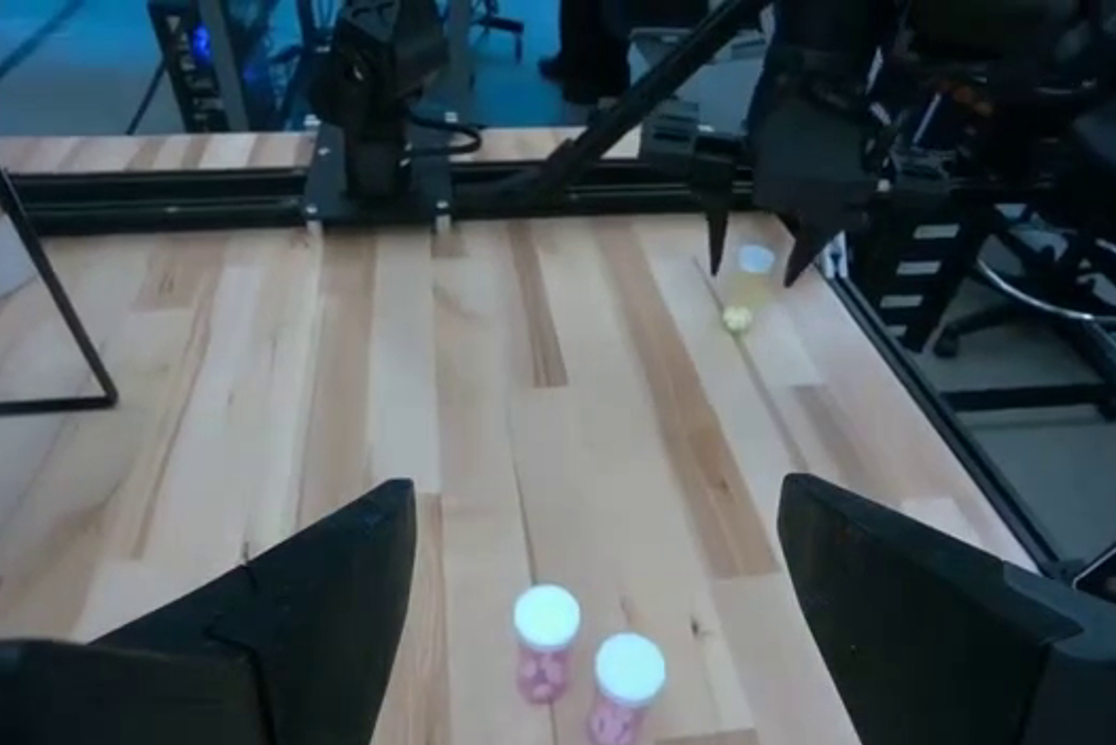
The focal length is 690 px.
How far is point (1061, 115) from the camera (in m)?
0.608
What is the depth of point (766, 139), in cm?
36.1
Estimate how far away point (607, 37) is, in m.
2.741
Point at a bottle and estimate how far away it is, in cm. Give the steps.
Position in the image: (544, 605)
Edge pixels: (518, 643), (571, 643)
Span in the image = 571 - 518 = 53 px
True span ≈ 2.1 cm
Depth = focal length * true span / span in the image = 690 * 2.1 / 53 = 27.3 cm
